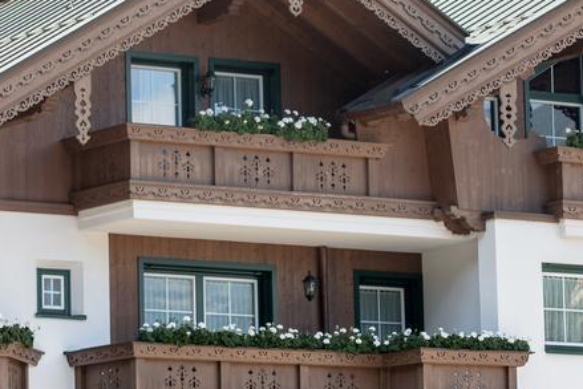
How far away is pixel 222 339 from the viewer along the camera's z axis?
3877 centimetres

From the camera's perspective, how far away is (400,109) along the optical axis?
39807 mm

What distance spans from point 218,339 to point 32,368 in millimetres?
2793

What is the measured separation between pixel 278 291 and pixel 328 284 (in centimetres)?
96

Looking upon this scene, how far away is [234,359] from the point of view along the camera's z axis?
127ft

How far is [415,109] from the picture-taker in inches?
1556

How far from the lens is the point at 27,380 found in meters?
37.9

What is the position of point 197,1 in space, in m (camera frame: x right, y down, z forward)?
(-1.41, -2.87, 38.80)

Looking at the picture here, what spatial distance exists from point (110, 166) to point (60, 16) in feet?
9.39

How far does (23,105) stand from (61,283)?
3.27 metres

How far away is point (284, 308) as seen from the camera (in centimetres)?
4147

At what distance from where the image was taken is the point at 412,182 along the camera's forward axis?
41.3 m

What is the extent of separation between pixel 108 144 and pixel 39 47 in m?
2.16

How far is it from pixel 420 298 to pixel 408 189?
2.51 m

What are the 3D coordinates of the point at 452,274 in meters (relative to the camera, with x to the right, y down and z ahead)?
(2.61, 1.30, 42.39)

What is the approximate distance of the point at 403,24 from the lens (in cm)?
4046

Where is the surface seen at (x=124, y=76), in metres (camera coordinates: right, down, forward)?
(-2.60, -1.83, 40.44)

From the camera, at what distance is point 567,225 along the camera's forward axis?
41725mm
